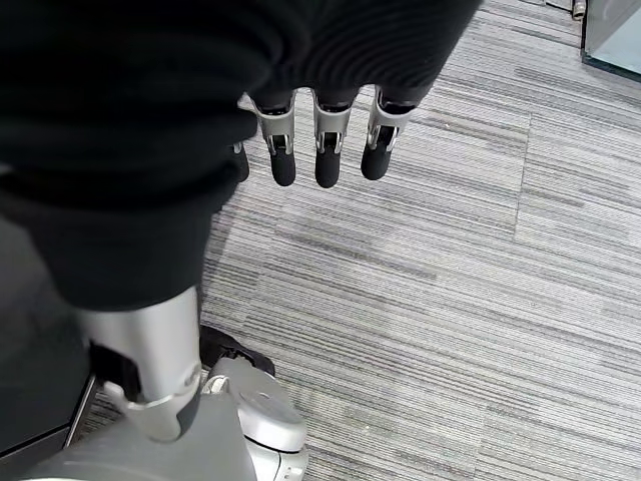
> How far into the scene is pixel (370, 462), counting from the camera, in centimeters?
50.9
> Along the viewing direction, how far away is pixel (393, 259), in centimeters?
58.9
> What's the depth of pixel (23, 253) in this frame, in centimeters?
20.6
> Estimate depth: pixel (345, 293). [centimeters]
57.5
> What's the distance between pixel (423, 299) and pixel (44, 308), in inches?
20.9
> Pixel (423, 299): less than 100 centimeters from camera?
yes
